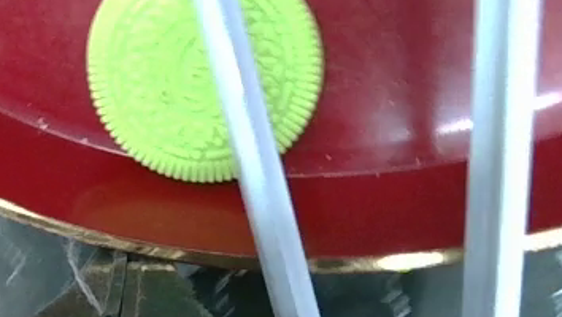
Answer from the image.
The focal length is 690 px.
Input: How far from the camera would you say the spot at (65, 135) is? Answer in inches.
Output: 5.3 in
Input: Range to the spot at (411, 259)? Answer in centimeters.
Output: 12.0 cm
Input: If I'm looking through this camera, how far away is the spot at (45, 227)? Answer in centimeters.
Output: 12.2 cm
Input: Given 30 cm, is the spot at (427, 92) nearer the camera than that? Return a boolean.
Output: True
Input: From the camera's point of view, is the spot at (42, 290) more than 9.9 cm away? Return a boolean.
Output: True
